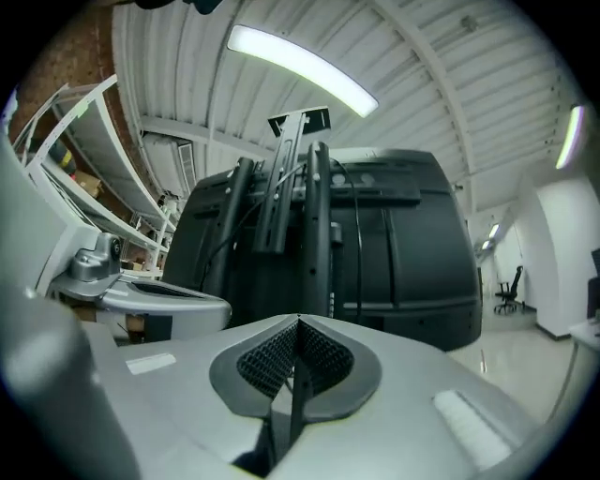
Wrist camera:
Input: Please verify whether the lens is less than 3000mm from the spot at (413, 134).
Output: yes
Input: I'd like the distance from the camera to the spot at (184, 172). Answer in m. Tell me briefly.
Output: The camera is separated from the spot at (184, 172) by 1.750m.
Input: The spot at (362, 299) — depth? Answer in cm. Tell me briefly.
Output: The spot at (362, 299) has a depth from the camera of 27.9cm.
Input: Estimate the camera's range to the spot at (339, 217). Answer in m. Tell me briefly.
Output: Looking through the camera, the spot at (339, 217) is about 0.350m away.
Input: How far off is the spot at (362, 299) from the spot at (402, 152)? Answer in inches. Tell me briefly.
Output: The vector from the spot at (402, 152) to the spot at (362, 299) has a length of 21.6in.
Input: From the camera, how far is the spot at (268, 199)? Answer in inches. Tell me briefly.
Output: From the viewpoint of this photo, the spot at (268, 199) is 12.9in away.
